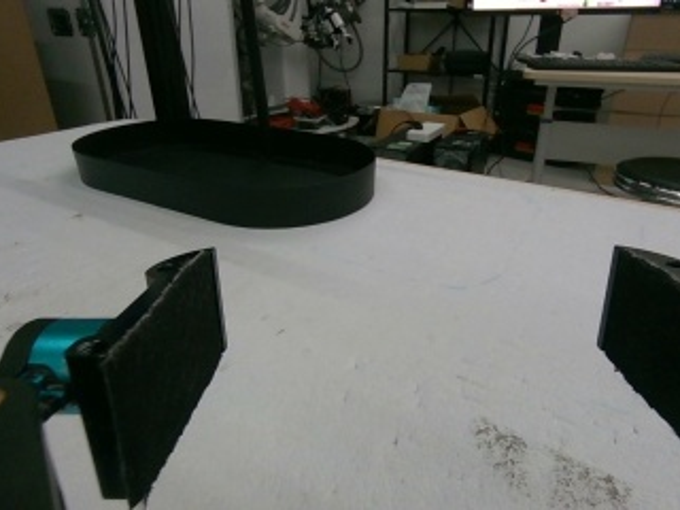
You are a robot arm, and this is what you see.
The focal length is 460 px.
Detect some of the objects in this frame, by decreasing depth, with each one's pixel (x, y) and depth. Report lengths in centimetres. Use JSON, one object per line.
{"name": "cardboard box", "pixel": [419, 62], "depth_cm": 307.7}
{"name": "cardboard box", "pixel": [455, 111], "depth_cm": 275.8}
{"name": "black oval tray", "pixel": [228, 173], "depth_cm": 43.6}

